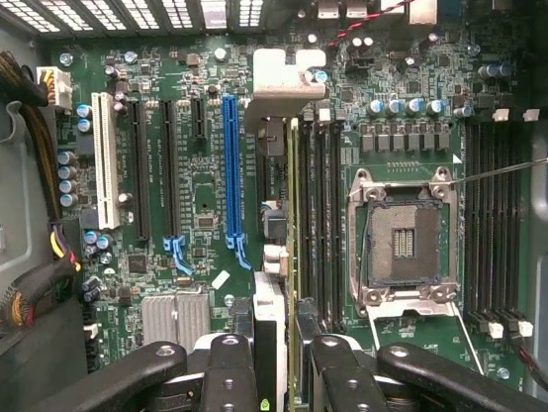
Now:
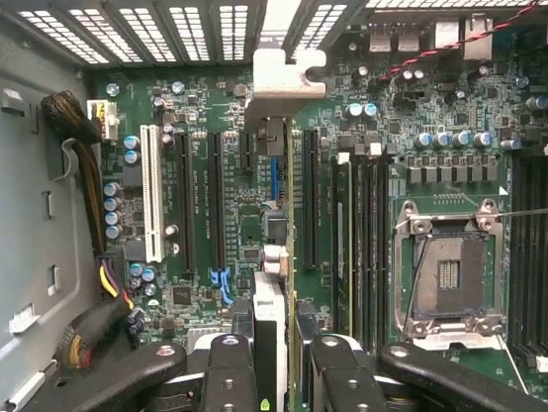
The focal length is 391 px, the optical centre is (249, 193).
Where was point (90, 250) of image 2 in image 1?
[45, 218]
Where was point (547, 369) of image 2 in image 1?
[500, 335]
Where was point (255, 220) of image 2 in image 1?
[209, 188]
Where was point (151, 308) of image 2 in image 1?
[107, 277]
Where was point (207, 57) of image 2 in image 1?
[156, 27]
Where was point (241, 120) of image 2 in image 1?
[194, 89]
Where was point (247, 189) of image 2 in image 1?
[201, 158]
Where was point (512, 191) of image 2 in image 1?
[466, 159]
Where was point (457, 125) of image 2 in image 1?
[410, 93]
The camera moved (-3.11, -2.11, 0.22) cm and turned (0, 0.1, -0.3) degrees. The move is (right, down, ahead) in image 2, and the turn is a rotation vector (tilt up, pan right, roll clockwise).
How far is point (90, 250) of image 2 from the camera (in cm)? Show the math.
Match in image 1: (45, 218)
Lens distortion: small
With the camera's turn undone = (45, 218) rotated by (0, -0.1, 0.3) degrees = (44, 217)
Disparity in x = 44 - 90 = -46 px
Pixels from centre = 44 - 249 = -205 px
Depth = (focal length * move right - pixels from centre * move ahead) / disparity = (391 * (-3.11) - (-205) * 0.22) / (-46) = (-1216.01 - (-45.1)) / (-46) = -1170.91 / (-46) = 25.5 cm
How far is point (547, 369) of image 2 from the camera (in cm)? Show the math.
Match in image 1: (500, 335)
Lens distortion: small
With the camera's turn undone = (500, 335) rotated by (0, -0.1, 0.3) degrees = (498, 336)
Disparity in x = 498 - 547 = -49 px
Pixels from centre = 498 - 249 = 249 px
Depth = (focal length * move right - pixels from centre * move ahead) / disparity = (391 * (-3.11) - 249 * 0.22) / (-49) = (-1216.01 - 54.78) / (-49) = -1270.79 / (-49) = 25.9 cm
